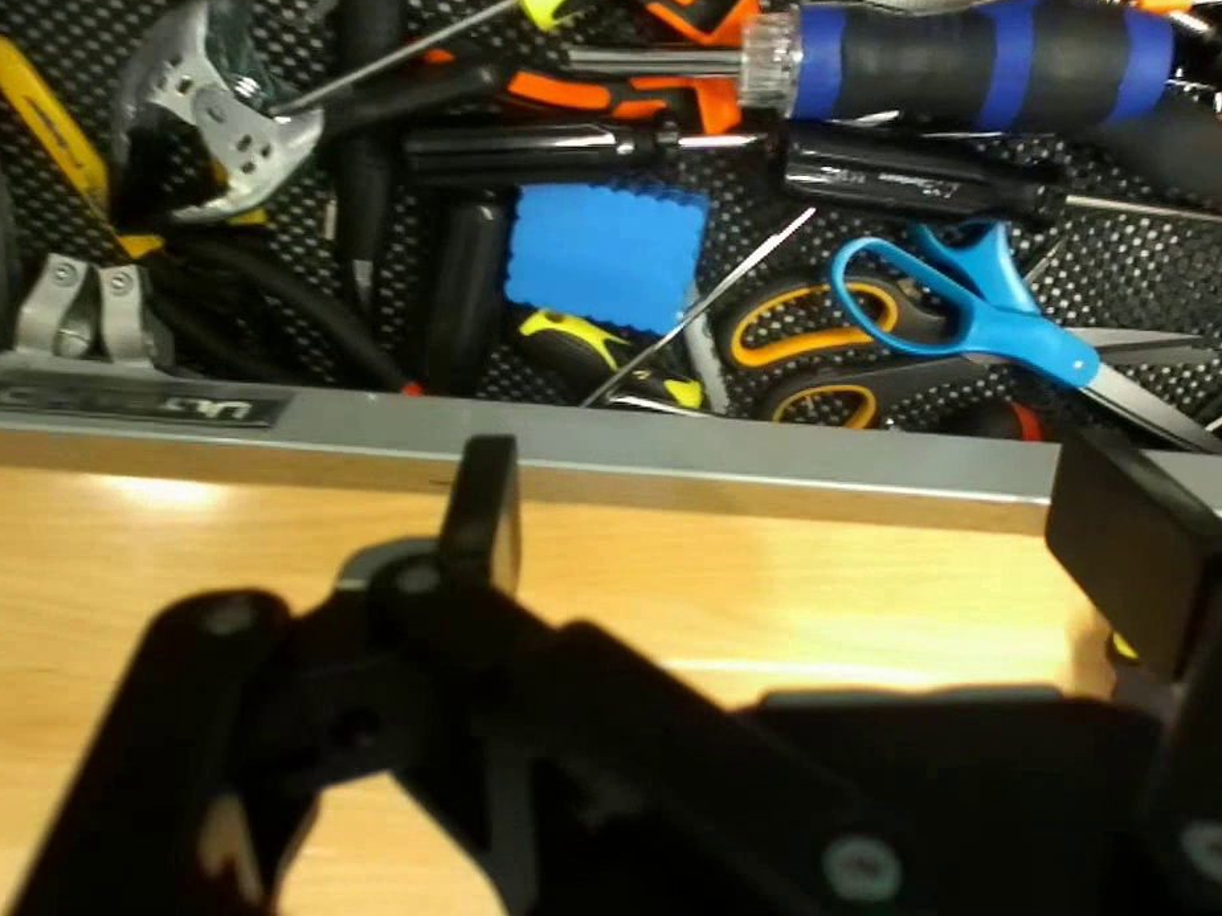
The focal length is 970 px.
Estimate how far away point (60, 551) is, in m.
0.282
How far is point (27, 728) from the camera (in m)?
0.310
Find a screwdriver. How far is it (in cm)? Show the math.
Pixel: (1038, 60)
Endpoints: (569, 62), (1172, 62)
Size in pixels = 1172 − 569 = 603 px
Physical size ≈ 19.4 cm
Distance = focal length × physical size / size in pixels = 970 × 19.4 / 603 = 31.2 cm
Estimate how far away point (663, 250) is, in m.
0.356
